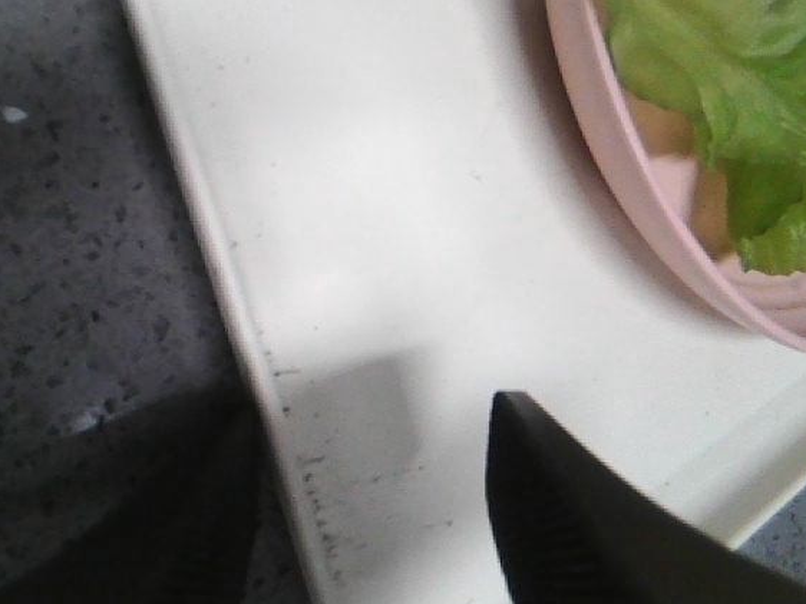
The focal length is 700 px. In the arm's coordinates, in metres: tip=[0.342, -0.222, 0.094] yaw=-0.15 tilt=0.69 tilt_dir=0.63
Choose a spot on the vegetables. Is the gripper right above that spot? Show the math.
Vegetables: at (729, 82)
Where the gripper would land: (323, 428)
Offset right in the picture: about 0.090 m
Offset up in the picture: about 0.077 m
Picture right, in the arm's axes = (cos(yaw), sin(yaw)) = (cos(-0.15), sin(-0.15)) = (0.989, -0.149)
Picture up, in the arm's axes = (-sin(yaw), cos(yaw)) = (0.149, 0.989)
Move = offset right * picture right + offset up * picture up = 0.090 * (0.989, -0.149) + 0.077 * (0.149, 0.989) = (0.100, 0.063) m
Target = tip + move = (0.342, -0.222) + (0.100, 0.063) = (0.442, -0.159) m
Length of the move = sqrt(0.100^2 + 0.063^2) = 0.118 m
Lined up (within 0.02 m)? 0.118 >= 0.02, so no
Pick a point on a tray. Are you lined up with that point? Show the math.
Tray: at (357, 168)
Where the gripper would land: (323, 428)
Offset right in the picture: about 0.007 m
Offset up in the picture: about 0.052 m
Picture right, in the arm's axes = (cos(yaw), sin(yaw)) = (cos(-0.15), sin(-0.15)) = (0.989, -0.149)
Picture up, in the arm's axes = (-sin(yaw), cos(yaw)) = (0.149, 0.989)
Move = offset right * picture right + offset up * picture up = 0.007 * (0.989, -0.149) + 0.052 * (0.149, 0.989) = (0.015, 0.050) m
Target = tip + move = (0.342, -0.222) + (0.015, 0.050) = (0.357, -0.172) m
Length of the move = sqrt(0.015^2 + 0.050^2) = 0.052 m
Lined up (within 0.02 m)? 0.052 >= 0.02, so no
